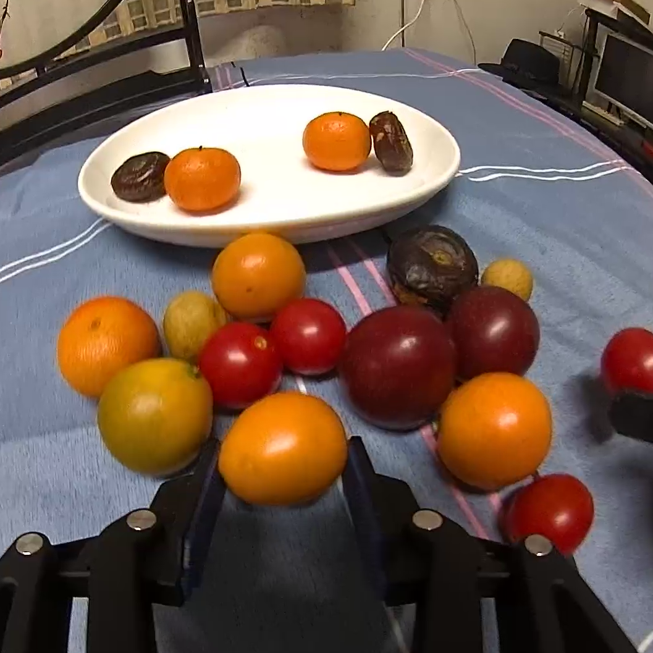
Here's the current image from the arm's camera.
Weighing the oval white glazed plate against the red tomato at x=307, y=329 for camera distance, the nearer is the red tomato.
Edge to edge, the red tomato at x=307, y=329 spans 2.6 cm.
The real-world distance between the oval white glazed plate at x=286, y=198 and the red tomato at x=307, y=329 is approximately 11.5 cm.
